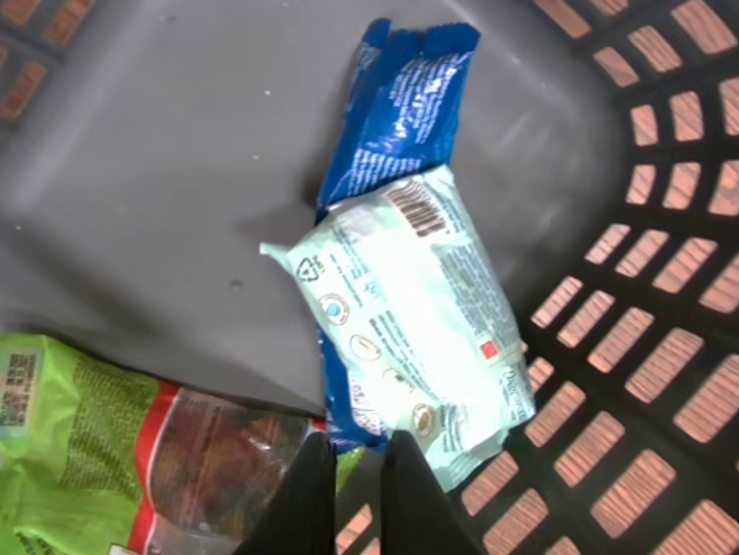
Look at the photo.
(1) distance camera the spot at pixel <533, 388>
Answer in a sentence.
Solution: The estimated depth of the spot at pixel <533, 388> from the camera is 206 mm.
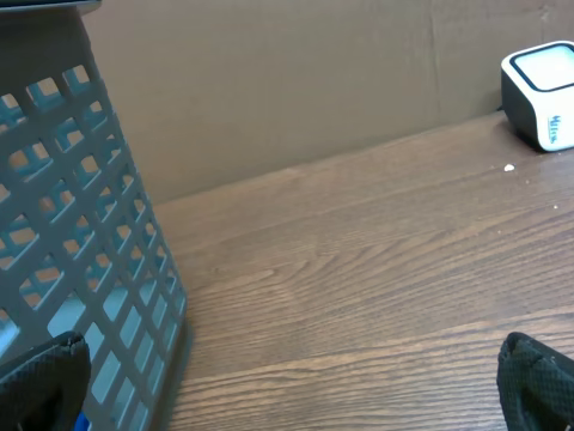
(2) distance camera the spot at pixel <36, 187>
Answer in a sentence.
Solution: The estimated depth of the spot at pixel <36, 187> from the camera is 181 mm.
